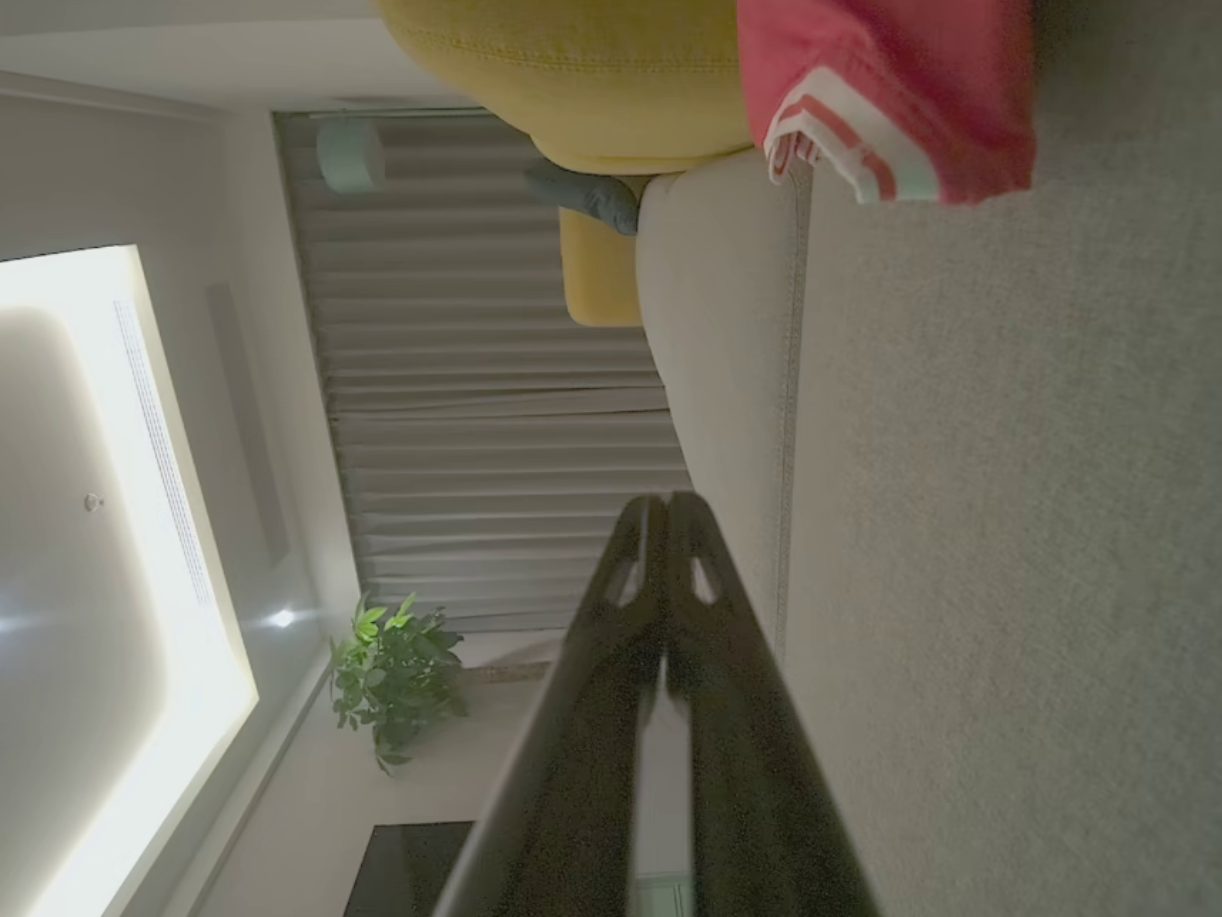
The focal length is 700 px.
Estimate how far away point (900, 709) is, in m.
0.27
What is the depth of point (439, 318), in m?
3.84
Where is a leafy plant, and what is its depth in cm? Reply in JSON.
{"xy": [395, 662], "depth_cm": 353.7}
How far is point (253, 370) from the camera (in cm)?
372.1
